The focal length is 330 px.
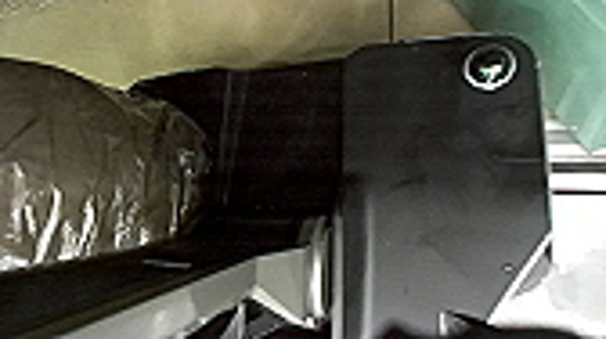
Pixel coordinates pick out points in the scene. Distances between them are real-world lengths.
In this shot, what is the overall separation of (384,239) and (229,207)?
0.216 m

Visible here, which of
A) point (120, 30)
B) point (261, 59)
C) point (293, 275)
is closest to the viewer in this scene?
point (293, 275)

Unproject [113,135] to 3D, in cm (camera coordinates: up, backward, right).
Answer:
(3.2, -30.5, -17.6)

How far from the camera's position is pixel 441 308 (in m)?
0.370

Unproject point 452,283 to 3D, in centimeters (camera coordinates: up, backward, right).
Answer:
(-13.1, -37.2, 17.2)

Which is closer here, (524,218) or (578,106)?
(524,218)

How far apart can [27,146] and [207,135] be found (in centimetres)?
25.5

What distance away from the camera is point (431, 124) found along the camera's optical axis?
15.98 inches

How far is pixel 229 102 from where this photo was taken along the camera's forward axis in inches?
20.12

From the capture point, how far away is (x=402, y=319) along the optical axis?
1.239ft

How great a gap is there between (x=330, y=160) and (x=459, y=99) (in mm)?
179

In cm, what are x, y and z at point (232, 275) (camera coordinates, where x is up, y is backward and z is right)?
(-7.3, -22.1, -4.7)

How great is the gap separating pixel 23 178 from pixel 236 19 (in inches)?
27.16

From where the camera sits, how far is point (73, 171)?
265 mm

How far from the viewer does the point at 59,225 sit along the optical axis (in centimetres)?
25.5

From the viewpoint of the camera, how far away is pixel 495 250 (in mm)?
365

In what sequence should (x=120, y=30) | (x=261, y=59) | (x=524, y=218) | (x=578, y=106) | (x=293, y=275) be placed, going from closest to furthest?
(x=293, y=275) → (x=524, y=218) → (x=578, y=106) → (x=261, y=59) → (x=120, y=30)

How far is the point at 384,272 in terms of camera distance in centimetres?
38.9

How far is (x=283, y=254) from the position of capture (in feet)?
0.938

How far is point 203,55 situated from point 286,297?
0.715 meters

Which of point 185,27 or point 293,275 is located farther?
point 185,27

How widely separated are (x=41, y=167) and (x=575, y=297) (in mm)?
782
